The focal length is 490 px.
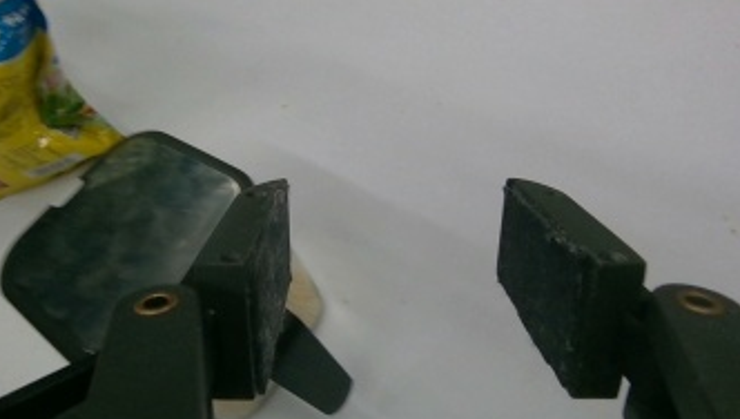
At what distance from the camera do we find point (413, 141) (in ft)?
0.87

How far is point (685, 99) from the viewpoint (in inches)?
9.57

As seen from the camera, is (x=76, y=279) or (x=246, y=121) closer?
(x=76, y=279)

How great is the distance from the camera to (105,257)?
15.2 cm

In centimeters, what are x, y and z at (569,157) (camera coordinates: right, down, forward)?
(9.8, -2.6, 23.9)

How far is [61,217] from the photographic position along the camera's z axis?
163 mm

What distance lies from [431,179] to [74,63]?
319 mm

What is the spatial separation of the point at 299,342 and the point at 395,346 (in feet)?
0.24

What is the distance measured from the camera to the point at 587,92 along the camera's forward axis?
25.9cm

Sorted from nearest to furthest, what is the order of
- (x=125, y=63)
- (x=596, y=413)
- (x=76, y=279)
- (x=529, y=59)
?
1. (x=76, y=279)
2. (x=596, y=413)
3. (x=529, y=59)
4. (x=125, y=63)

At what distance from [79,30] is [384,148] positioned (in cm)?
32.4

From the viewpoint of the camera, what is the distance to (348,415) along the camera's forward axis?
0.19 meters

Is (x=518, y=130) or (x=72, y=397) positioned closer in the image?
(x=72, y=397)

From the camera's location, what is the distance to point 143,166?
17.2 cm

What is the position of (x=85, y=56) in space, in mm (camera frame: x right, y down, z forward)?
(-231, -125, 383)

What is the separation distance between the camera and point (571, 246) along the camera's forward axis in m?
0.08

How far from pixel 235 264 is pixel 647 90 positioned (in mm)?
253

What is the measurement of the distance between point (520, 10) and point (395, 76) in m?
0.09

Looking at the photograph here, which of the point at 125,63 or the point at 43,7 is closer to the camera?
the point at 125,63

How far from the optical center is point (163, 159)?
172mm

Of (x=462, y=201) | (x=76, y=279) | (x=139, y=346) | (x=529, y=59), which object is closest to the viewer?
(x=139, y=346)

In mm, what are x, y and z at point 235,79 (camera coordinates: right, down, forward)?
(-93, -90, 328)

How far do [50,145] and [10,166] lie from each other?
0.03 m
